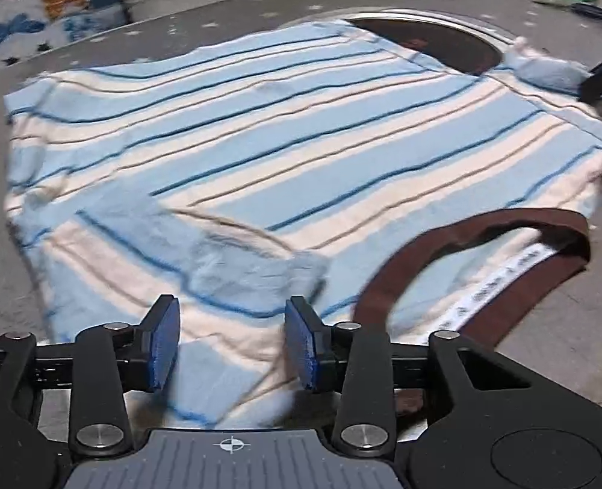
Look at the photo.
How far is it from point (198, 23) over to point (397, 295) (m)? 0.493 m
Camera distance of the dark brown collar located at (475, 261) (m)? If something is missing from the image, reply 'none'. 0.193 m
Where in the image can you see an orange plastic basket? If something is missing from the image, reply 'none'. none
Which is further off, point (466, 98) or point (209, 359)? point (466, 98)
